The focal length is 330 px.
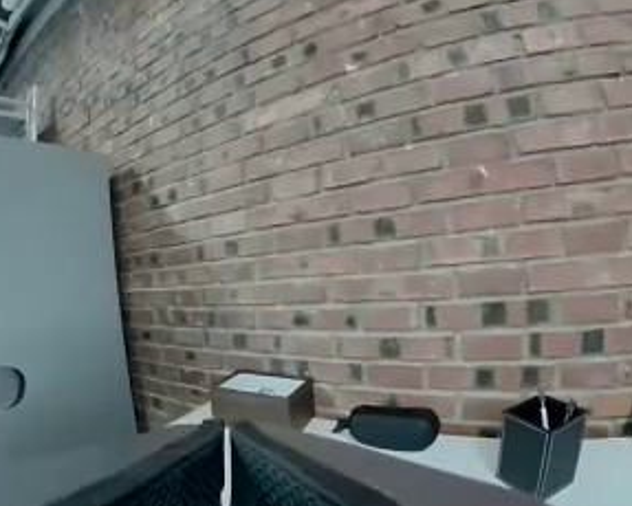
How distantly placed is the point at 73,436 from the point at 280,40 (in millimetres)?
1156

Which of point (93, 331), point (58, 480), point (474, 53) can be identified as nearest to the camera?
point (58, 480)

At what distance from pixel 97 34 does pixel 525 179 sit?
1.459 m

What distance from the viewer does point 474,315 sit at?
603mm

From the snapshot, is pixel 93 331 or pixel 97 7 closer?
pixel 93 331

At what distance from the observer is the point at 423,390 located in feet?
2.094

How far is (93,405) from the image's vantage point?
2.425 feet

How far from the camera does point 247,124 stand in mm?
755

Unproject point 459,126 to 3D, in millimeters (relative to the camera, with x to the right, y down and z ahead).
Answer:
(269, -228, 596)

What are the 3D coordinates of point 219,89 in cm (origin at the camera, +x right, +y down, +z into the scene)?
(-23.3, -42.7, 78.0)

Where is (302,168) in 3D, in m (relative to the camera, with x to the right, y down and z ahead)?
(-0.025, -0.183, 0.712)

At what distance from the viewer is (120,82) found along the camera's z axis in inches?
36.62

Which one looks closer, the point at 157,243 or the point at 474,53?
the point at 474,53

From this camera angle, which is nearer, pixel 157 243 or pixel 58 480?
pixel 58 480

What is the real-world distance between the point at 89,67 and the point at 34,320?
1.017m

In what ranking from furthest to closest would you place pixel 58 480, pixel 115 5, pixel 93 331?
pixel 115 5 > pixel 93 331 > pixel 58 480

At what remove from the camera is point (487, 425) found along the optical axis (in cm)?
59.2

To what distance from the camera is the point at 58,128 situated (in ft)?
3.619

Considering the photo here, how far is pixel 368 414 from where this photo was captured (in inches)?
23.26

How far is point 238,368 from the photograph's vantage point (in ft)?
2.620

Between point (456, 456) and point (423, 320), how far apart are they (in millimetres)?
250

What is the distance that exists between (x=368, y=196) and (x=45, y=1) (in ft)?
6.517

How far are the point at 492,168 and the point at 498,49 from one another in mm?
225
